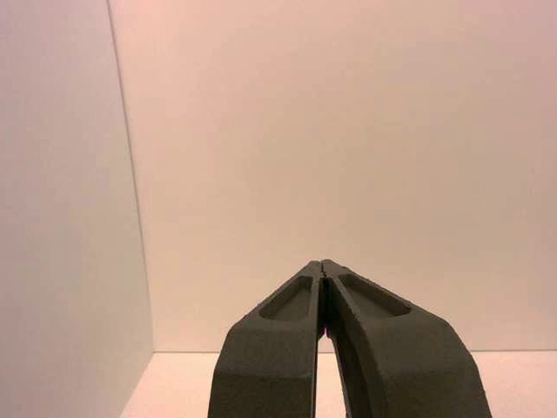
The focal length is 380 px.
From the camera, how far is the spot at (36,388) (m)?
0.420 m
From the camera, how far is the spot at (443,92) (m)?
0.556 m
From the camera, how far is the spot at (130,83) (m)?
0.583 m
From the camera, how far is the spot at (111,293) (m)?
0.566 m
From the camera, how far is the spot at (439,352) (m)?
0.072 m
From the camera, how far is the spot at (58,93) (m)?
0.456 m
